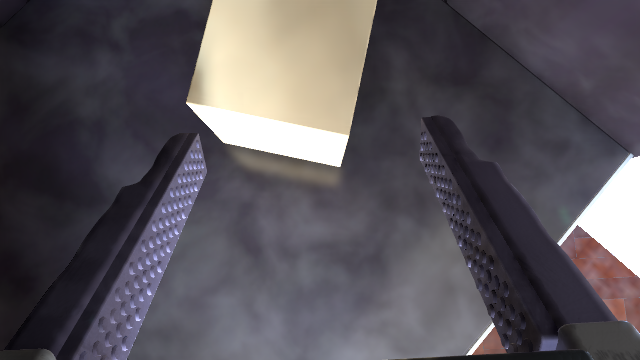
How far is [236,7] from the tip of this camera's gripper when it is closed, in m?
0.074

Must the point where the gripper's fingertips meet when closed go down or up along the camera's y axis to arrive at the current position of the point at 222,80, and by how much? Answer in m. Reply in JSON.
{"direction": "up", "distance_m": 0.029}

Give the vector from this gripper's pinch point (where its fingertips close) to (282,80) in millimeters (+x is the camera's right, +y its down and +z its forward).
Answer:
(-12, -29, 21)

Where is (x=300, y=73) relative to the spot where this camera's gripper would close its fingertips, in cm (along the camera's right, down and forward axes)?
(-0.5, -3.2, 2.1)

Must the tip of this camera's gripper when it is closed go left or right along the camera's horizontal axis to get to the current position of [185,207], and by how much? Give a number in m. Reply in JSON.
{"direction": "left", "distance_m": 0.040}

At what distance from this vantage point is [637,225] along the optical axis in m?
0.865

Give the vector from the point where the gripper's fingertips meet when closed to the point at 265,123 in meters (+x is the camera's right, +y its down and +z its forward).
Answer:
(-0.020, -0.011, 0.025)

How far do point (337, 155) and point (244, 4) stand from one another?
0.083 metres

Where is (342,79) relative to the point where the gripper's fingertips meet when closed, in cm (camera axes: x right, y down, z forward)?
(1.3, -2.9, 2.1)

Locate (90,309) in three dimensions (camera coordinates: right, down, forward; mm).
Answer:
(-46, 26, 89)

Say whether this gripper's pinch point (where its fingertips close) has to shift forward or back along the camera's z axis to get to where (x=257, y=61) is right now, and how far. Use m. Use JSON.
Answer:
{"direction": "forward", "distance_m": 0.022}

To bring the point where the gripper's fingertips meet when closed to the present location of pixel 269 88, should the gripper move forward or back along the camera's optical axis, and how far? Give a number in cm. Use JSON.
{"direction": "forward", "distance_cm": 2.0}

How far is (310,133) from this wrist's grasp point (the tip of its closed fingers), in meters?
0.026

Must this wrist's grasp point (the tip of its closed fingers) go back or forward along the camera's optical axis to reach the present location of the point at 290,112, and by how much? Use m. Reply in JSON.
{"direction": "forward", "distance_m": 0.019}

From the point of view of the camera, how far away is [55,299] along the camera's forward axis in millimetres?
91

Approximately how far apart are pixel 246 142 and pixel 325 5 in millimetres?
86

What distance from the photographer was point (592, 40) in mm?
217

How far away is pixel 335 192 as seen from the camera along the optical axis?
258 mm

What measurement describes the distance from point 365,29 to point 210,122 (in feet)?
0.275

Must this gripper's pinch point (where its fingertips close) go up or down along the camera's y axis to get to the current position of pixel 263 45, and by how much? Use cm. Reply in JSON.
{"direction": "up", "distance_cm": 4.4}
